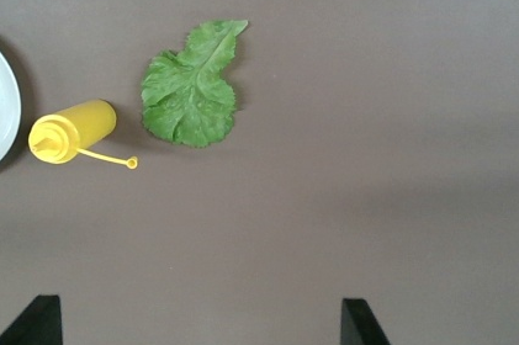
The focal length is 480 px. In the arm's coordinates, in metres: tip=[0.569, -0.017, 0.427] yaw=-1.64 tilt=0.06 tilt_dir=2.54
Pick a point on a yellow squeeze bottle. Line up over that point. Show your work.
Yellow squeeze bottle: pixel (65, 133)
Where the gripper would land: (236, 124)
Offset right in the picture ~ -0.155 m
Offset up in the picture ~ 0.015 m
Picture right, in the arm's axes = (cos(yaw), sin(yaw)) = (cos(-1.64), sin(-1.64)) = (-0.069, -0.998)
Picture up, in the arm's axes = (-sin(yaw), cos(yaw)) = (0.998, -0.069)
Move = offset right * picture right + offset up * picture up = -0.155 * (-0.069, -0.998) + 0.015 * (0.998, -0.069) = (0.026, 0.154) m
Goal = tip + move = (0.569, -0.017) + (0.026, 0.154) = (0.595, 0.137) m
Distance to move = sqrt(0.026**2 + 0.154**2) = 0.156 m
Already lined up (within 0.02 m)? 0.156 >= 0.02, so no
